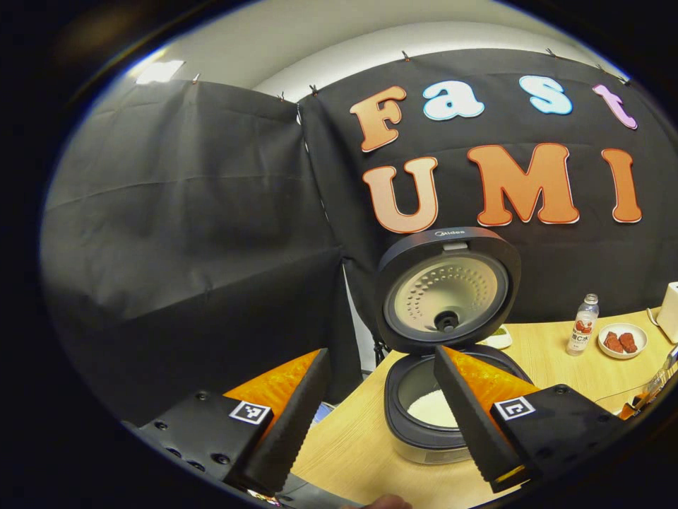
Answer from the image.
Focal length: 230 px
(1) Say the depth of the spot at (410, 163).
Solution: That's 74 cm.
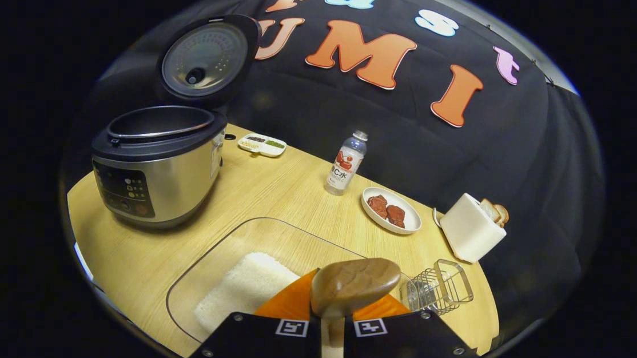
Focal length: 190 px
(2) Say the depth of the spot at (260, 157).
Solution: That's 57 cm.
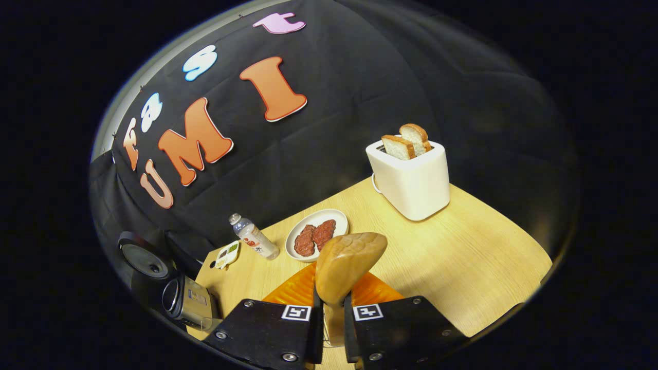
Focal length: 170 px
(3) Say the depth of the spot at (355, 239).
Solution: That's 9 cm.
